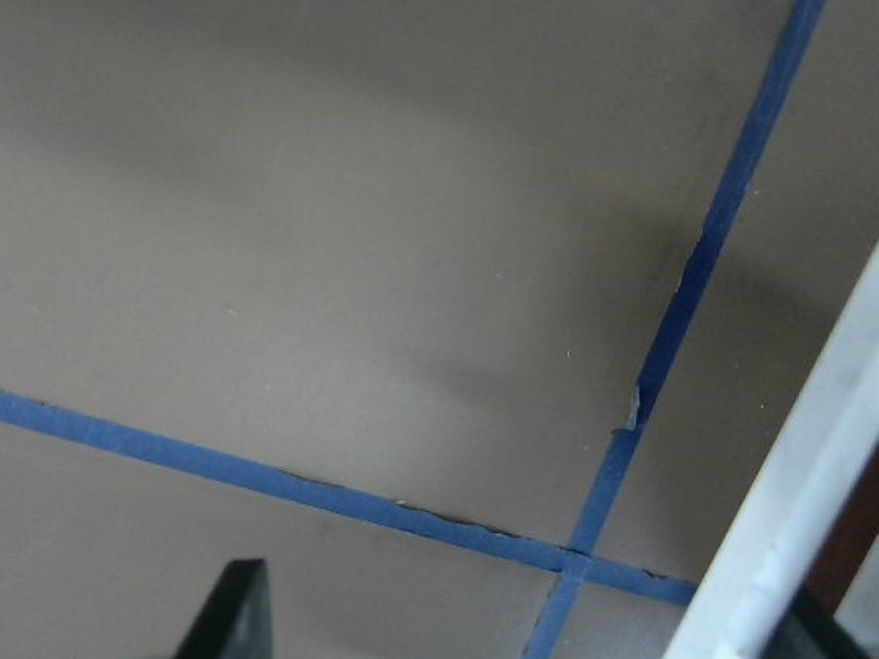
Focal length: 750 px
* **range to the handle near <842, 441>:** 0.11 m
* **fingertip-to-handle near <842, 441> lateral offset:** 0.05 m right
